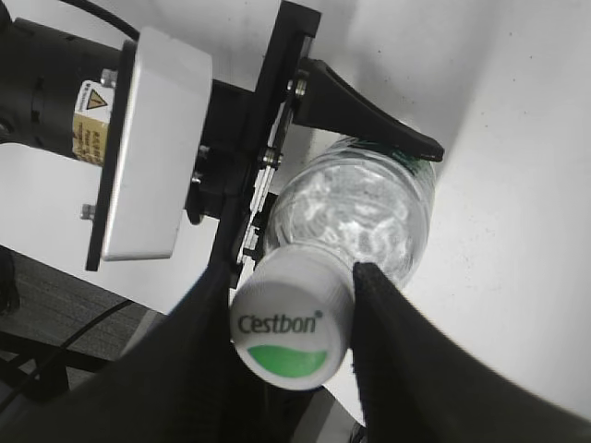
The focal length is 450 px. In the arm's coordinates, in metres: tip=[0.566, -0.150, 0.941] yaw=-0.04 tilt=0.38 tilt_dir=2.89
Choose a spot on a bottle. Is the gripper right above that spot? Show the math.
Bottle: at (355, 216)
Going straight down, the gripper lands at: (293, 299)
Offset right in the image ≈ 0.006 m
Offset up in the image ≈ 0.007 m
Image right, in the arm's axes = (cos(yaw), sin(yaw)) = (cos(-0.04), sin(-0.04)) = (0.999, -0.040)
Image up, in the arm's axes = (-sin(yaw), cos(yaw)) = (0.040, 0.999)
Move = offset right × image right + offset up × image up = 0.006 × (0.999, -0.040) + 0.007 × (0.040, 0.999) = (0.006, 0.007) m
Target = tip + move = (0.566, -0.150) + (0.006, 0.007) = (0.572, -0.143) m
Length of the move = √(0.006² + 0.007²) = 0.009 m
Lined up (within 0.02 m)? 0.009 < 0.02, so yes
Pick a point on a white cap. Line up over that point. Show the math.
White cap: at (292, 329)
Going straight down, the gripper lands at: (293, 299)
Offset right in the image ≈ 0.004 m
Offset up in the image ≈ 0.000 m
Image right, in the arm's axes = (cos(yaw), sin(yaw)) = (cos(-0.04), sin(-0.04)) = (0.999, -0.040)
Image up, in the arm's axes = (-sin(yaw), cos(yaw)) = (0.040, 0.999)
Move = offset right × image right + offset up × image up = 0.004 × (0.999, -0.040) + 0.000 × (0.040, 0.999) = (0.004, 0.000) m
Target = tip + move = (0.566, -0.150) + (0.004, 0.000) = (0.570, -0.150) m
Length of the move = √(0.004² + 0.000²) = 0.004 m
Lined up before moving (within 0.02 m)? 0.004 < 0.02, so yes
